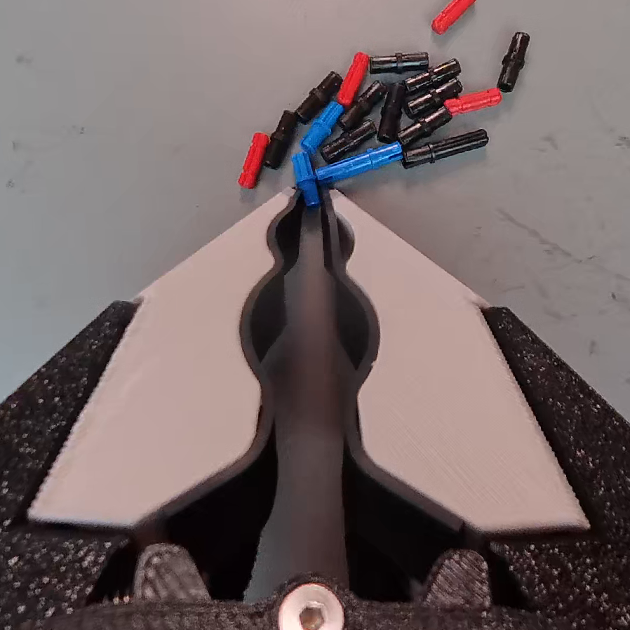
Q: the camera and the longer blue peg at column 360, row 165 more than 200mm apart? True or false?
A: False
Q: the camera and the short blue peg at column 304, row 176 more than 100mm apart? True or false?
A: True
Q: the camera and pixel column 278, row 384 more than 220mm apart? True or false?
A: False
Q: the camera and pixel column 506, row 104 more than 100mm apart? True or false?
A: True
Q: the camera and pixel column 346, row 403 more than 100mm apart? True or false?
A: True
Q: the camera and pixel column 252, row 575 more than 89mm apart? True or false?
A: True
